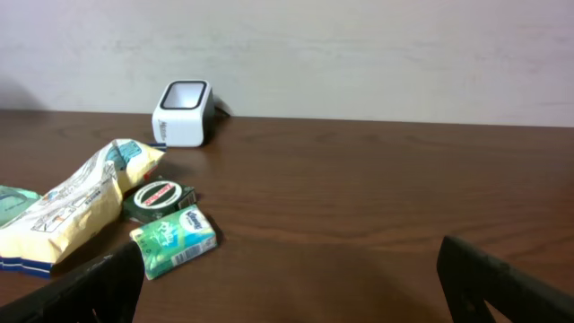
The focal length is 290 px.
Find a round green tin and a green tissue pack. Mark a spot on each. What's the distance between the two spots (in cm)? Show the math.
Round green tin: at (159, 199), depth ≈ 34.5 cm
Green tissue pack: at (175, 240), depth ≈ 28.5 cm
Difference in the image plane ≈ 5.2 cm
Depth difference = 34.5 − 28.5 = 6.0 cm
Straight-line distance = √(difference in the image plane² + depth difference²) = √(5.2² + 6.0²) = 7.9 cm
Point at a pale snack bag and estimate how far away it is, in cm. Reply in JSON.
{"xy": [73, 211], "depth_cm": 28.9}
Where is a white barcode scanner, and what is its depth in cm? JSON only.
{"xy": [184, 113], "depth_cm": 48.3}
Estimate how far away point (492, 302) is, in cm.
7.0
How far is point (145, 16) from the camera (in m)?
0.545
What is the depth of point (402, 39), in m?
0.507
